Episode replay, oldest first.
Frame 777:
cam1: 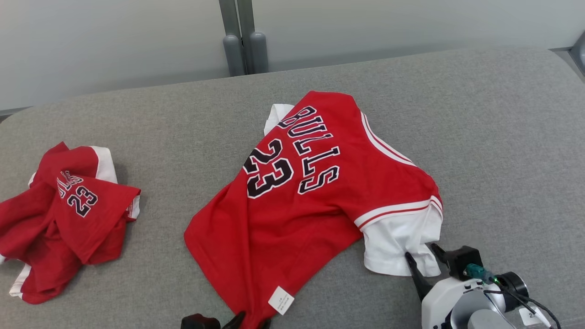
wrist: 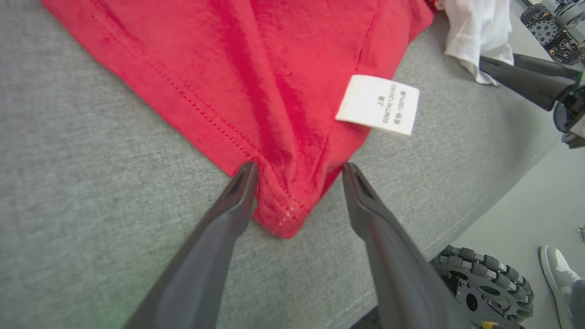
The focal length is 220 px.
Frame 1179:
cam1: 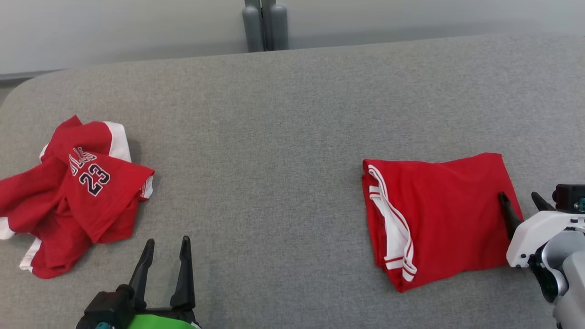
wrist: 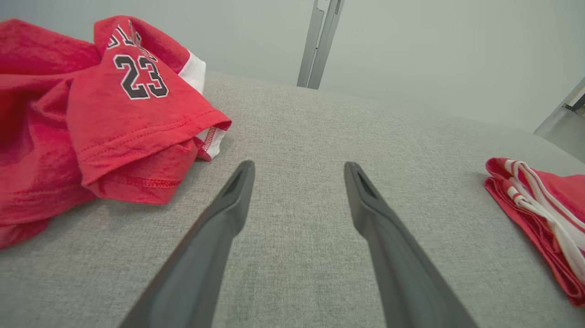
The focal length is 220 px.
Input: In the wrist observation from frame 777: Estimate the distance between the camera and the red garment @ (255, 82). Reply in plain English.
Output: Its depth is about 97 mm.
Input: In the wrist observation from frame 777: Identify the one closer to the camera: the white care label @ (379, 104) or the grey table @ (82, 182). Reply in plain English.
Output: That's the grey table.
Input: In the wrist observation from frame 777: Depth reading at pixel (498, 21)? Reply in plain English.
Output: Looks like 181 mm.
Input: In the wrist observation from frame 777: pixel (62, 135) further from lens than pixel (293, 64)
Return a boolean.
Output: false
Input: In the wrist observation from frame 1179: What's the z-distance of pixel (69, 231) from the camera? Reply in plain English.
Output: 141 mm.
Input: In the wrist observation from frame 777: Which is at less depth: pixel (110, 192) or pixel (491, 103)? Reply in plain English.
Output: Looks like pixel (110, 192).
